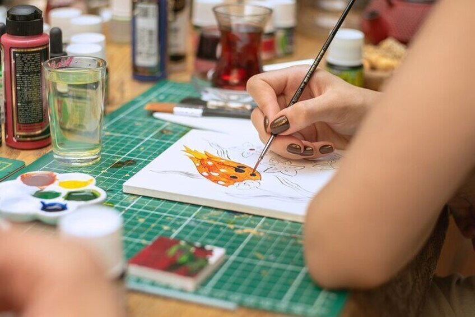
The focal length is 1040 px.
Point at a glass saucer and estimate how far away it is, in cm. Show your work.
Position in the image: (217, 92)
Opposite edges: (191, 80), (251, 102)
Span in pixels = √((251 - 191)² + (102 - 80)²) = 64 px
Real span ≈ 6.9 cm
Depth = focal length × real span / span in pixels = 1040 × 6.9 / 64 = 112.1 cm
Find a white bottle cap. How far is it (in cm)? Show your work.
Position in the image: (97, 235)
Opposite edges: (75, 211), (125, 267)
Span in pixels = √((125 - 75)² + (267 - 211)²) = 75 px
Real span ≈ 5.2 cm
Depth = focal length × real span / span in pixels = 1040 × 5.2 / 75 = 72.1 cm
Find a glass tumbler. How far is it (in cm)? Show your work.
Position in the image: (75, 108)
Opposite edges: (73, 56), (78, 165)
Span in pixels = √((78 - 73)² + (165 - 56)²) = 109 px
Real span ≈ 9.8 cm
Depth = focal length × real span / span in pixels = 1040 × 9.8 / 109 = 93.5 cm
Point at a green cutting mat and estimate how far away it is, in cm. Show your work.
Position in the image: (238, 234)
Opposite edges: (104, 139), (337, 315)
Span in pixels = √((337 - 104)² + (315 - 139)²) = 292 px
Real span ≈ 23.2 cm
Depth = focal length × real span / span in pixels = 1040 × 23.2 / 292 = 82.6 cm
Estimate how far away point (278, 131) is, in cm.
92.6
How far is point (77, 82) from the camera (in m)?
0.93
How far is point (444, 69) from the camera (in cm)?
74.5
